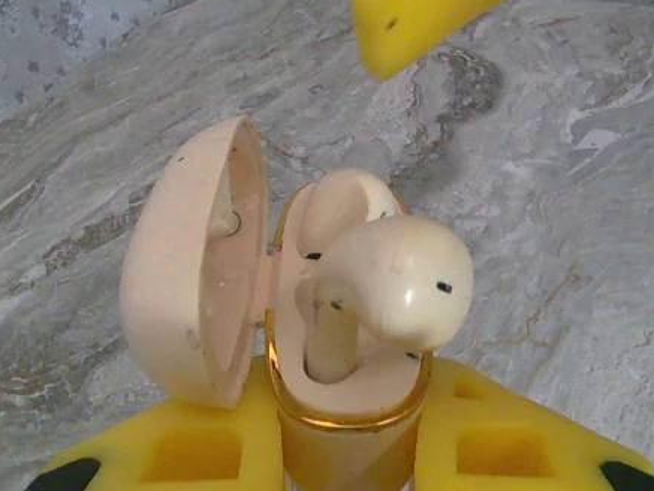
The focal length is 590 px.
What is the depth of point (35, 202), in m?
0.444
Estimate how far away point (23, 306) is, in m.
0.368
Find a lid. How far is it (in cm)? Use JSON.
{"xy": [198, 246], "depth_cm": 6.8}
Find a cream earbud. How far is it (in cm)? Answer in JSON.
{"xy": [350, 198], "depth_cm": 7.9}
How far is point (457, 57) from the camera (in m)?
0.531
